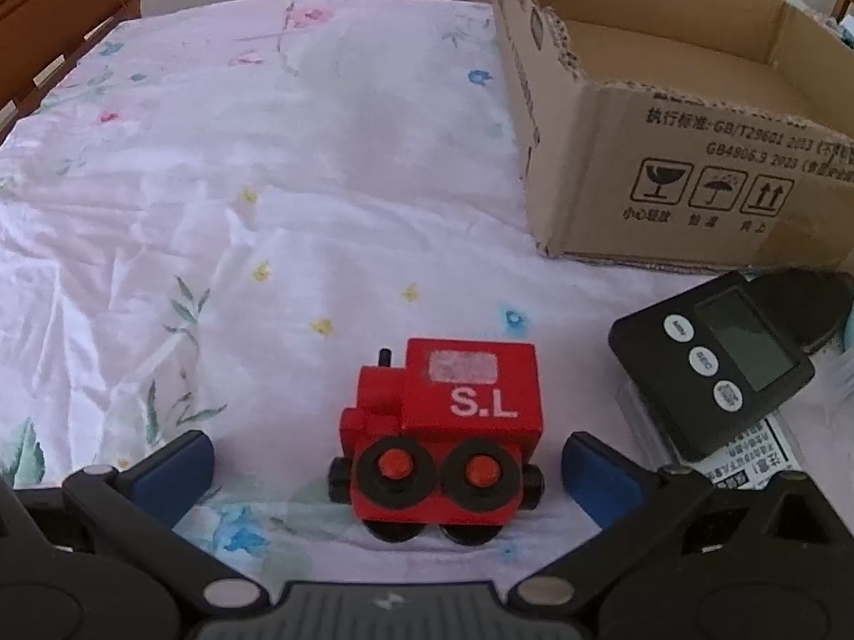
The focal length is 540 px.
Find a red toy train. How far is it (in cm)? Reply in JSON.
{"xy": [440, 437], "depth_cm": 12.5}
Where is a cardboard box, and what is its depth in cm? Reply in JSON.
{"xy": [691, 121], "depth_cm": 14.1}
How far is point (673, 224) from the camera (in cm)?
17.6
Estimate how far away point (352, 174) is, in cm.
22.3
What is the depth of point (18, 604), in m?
0.05
